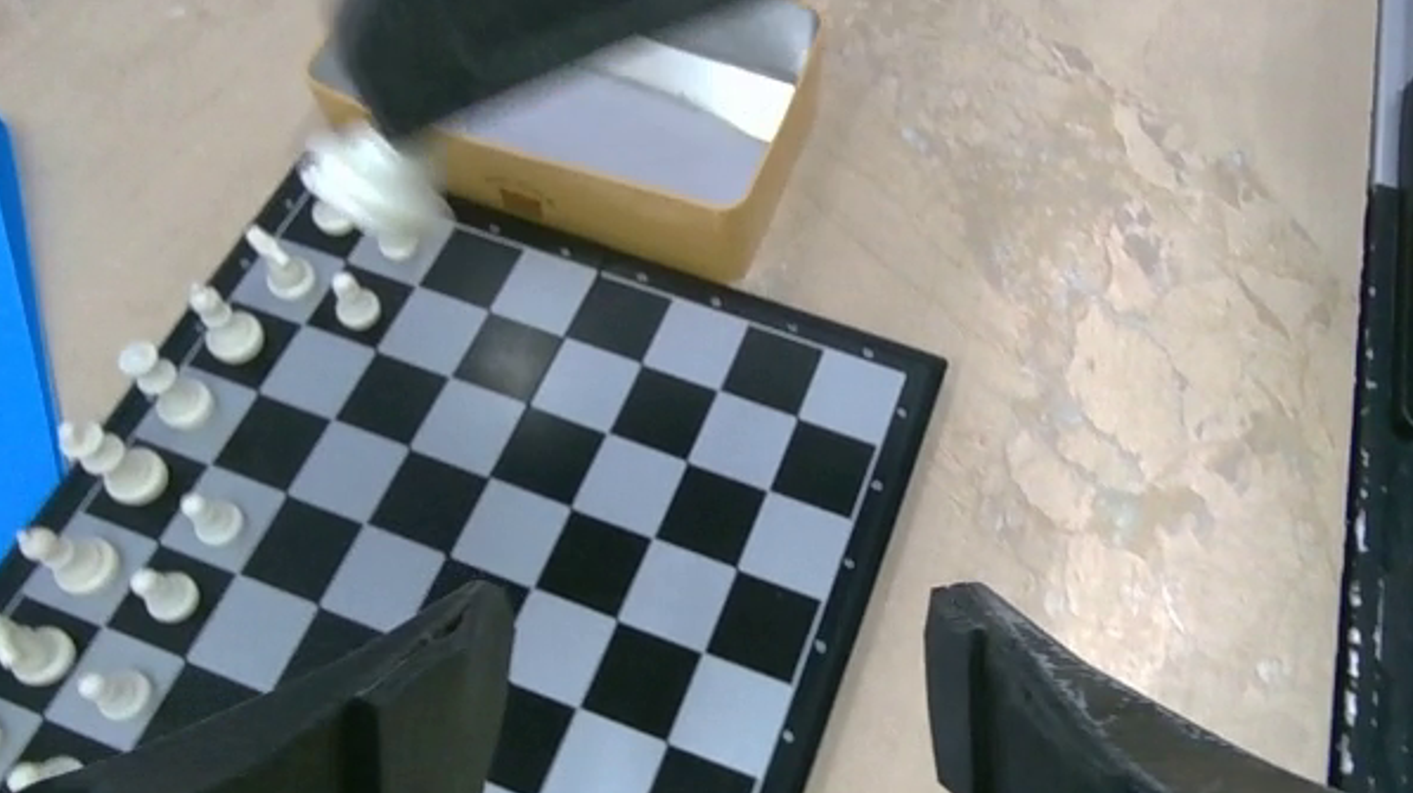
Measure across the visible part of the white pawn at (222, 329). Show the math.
Actual span ≈ 2.8 cm
Edge pixels: (189, 307), (256, 351)
Apparent span = √((256 - 189)² + (351 - 307)²) = 80 px
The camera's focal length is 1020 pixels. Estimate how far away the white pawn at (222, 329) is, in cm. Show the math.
Depth = focal length × actual span / apparent span = 1020 × 2.8 / 80 = 35.7 cm
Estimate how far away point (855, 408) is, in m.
0.385
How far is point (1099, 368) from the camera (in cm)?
41.7
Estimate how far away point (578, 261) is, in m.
0.408
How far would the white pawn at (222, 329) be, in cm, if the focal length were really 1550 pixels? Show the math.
Depth = focal length × actual span / apparent span = 1550 × 2.8 / 80 = 54.2 cm
